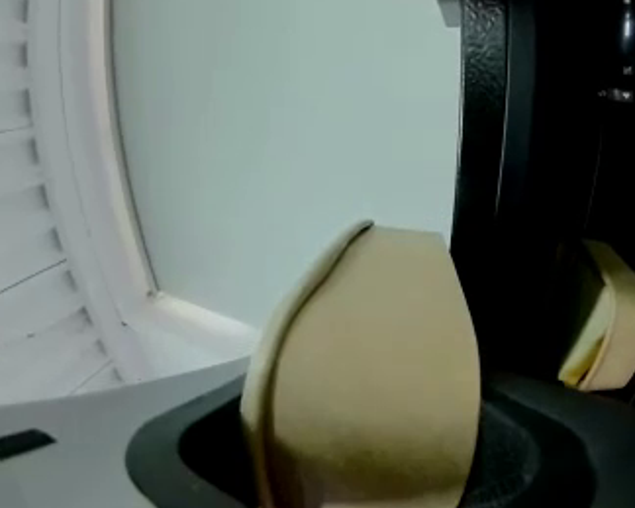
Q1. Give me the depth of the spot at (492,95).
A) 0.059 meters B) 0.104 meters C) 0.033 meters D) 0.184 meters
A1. B

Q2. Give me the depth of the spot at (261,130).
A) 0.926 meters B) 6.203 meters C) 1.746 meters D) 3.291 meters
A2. A

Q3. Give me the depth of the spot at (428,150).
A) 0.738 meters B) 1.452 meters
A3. A

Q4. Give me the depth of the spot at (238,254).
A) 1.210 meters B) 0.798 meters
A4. A

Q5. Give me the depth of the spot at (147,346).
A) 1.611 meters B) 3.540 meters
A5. A

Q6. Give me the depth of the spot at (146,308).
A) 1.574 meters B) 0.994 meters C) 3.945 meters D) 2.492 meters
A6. A

